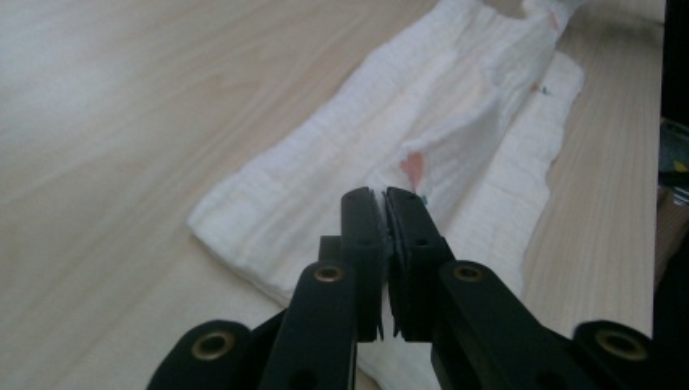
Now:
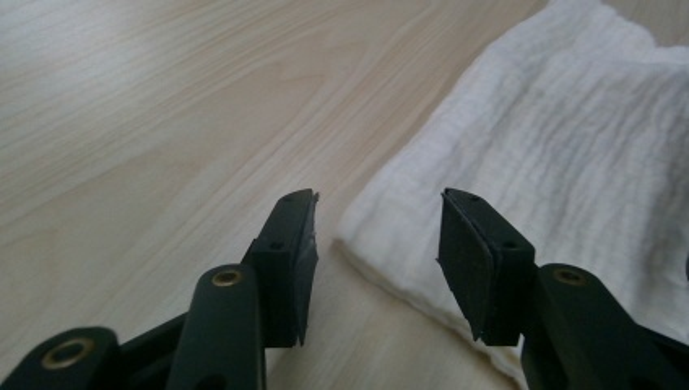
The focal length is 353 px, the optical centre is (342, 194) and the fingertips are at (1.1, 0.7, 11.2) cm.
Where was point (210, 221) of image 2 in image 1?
[154, 209]
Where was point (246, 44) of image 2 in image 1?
[190, 61]
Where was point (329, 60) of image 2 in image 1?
[263, 69]
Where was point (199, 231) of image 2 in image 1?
[144, 218]
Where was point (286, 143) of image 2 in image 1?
[224, 141]
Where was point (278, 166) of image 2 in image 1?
[216, 160]
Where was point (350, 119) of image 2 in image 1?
[281, 117]
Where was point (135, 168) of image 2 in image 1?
[89, 170]
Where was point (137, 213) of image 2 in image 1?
[90, 207]
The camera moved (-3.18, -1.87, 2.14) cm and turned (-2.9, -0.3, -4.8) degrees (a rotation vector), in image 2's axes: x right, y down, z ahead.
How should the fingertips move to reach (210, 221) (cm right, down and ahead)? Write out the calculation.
Match in image 1: (154, 209)
Lens distortion: small
With the camera's turn undone = (154, 209) rotated by (2.9, 0.3, 4.8) degrees = (156, 175)
Shift in x = 156 - 210 = -54 px
Pixels from centre = 156 - 342 = -186 px
Depth = (focal length × move right - pixels from centre × move ahead) / shift = (353 × (-3.18) - (-186) × 2.14) / (-54) = (-1122.54 - (-398.04)) / (-54) = -724.5 / (-54) = 13.4 cm
Right of the camera = (x - centre x) × depth / focal length = (210 - 342) × 13.4 / 353 = -5.0 cm
Down from the camera = (y - centre y) × depth / focal length = (221 - 194) × 13.4 / 353 = 1.0 cm
Offset = (right, down, depth) - fingertips = (-5.0, 1.0, 13.4) - (1.1, 0.7, 11.2) = (-6.1, 0.3, 2.2) cm
Between the fingers? no
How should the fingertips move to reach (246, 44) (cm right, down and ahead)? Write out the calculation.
Match in image 1: (190, 61)
Lens distortion: small
With the camera's turn undone = (190, 61) rotated by (2.9, 0.3, 4.8) degrees = (202, 28)
Shift in x = 202 - 246 = -44 px
Pixels from centre = 202 - 342 = -140 px
Depth = (focal length × move right - pixels from centre × move ahead) / shift = (353 × (-3.18) - (-140) × 2.14) / (-44) = (-1122.54 - (-299.6)) / (-44) = -822.94 / (-44) = 18.7 cm
Right of the camera = (x - centre x) × depth / focal length = (246 - 342) × 18.7 / 353 = -5.1 cm
Down from the camera = (y - centre y) × depth / focal length = (44 - 194) × 18.7 / 353 = -7.9 cm
Offset = (right, down, depth) - fingertips = (-5.1, -7.9, 18.7) - (1.1, 0.7, 11.2) = (-6.2, -8.6, 7.5) cm
Between the fingers? no
